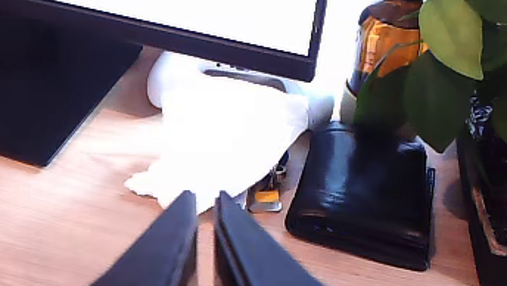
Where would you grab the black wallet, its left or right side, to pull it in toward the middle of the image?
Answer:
left
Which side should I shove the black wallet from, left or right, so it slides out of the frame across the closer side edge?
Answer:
left
